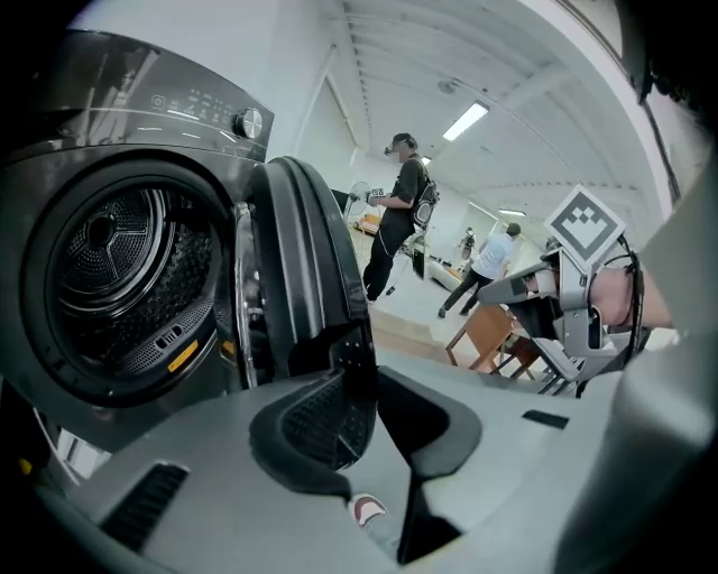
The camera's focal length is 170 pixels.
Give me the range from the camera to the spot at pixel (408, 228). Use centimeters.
132.0
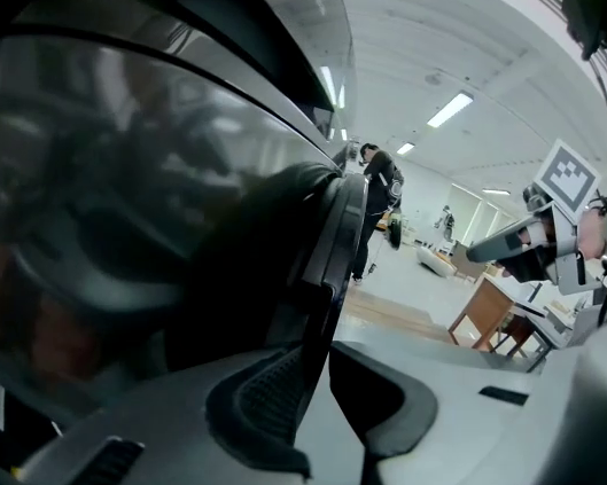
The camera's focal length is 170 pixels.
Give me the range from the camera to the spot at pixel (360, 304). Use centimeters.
123.1
